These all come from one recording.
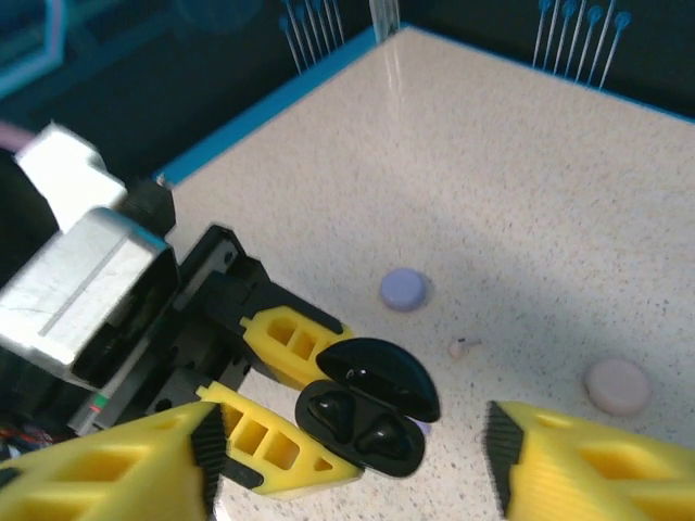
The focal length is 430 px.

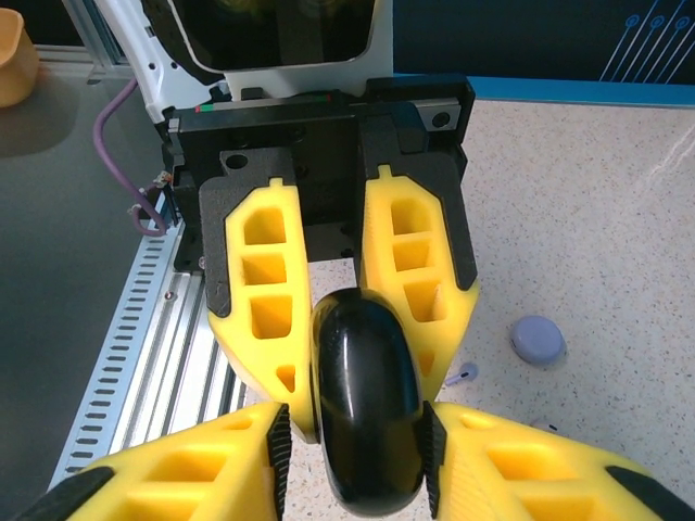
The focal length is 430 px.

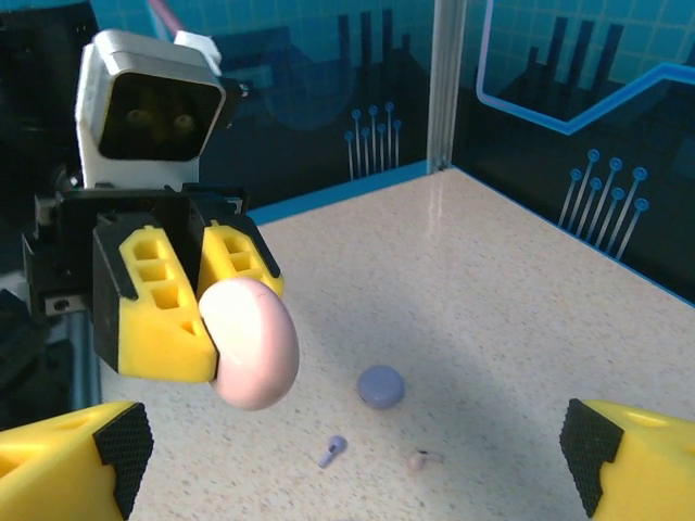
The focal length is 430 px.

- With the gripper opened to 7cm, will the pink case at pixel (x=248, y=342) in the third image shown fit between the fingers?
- Yes.
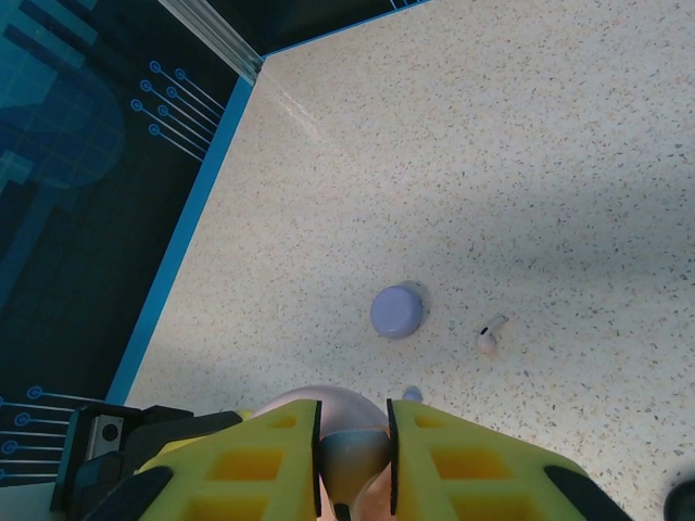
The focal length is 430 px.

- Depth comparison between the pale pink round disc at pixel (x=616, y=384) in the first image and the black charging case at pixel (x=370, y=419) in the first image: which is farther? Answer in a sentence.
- The pale pink round disc is farther.
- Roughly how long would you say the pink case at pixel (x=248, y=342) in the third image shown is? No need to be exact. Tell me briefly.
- 5cm or so.
